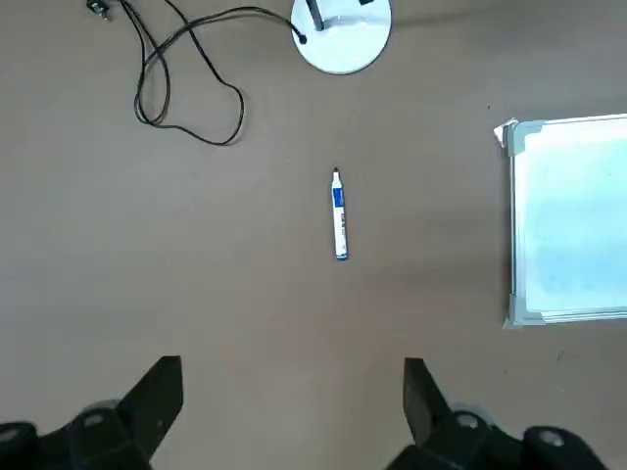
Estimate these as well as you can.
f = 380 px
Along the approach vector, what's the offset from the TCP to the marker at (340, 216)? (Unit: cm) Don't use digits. Forty-one centimetres.
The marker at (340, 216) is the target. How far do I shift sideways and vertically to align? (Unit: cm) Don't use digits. Four centimetres to the right and three centimetres up.
